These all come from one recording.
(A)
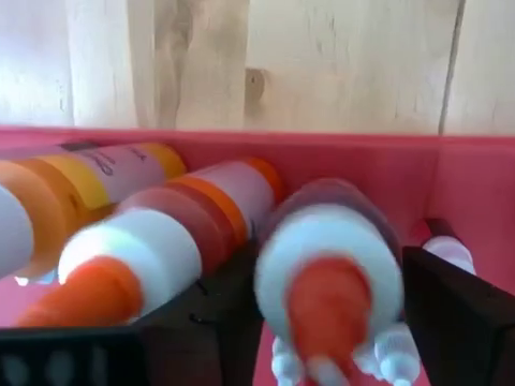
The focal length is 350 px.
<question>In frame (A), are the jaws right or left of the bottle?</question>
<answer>Right</answer>
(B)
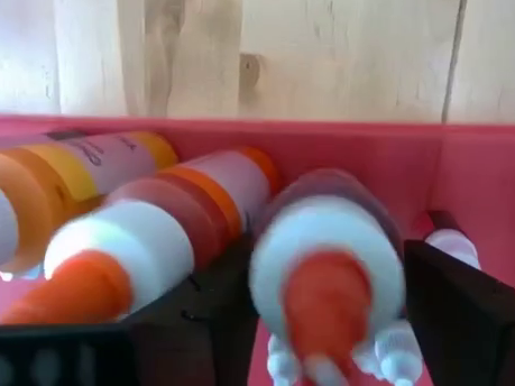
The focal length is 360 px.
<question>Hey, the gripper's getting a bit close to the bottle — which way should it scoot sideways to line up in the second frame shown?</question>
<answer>Left</answer>
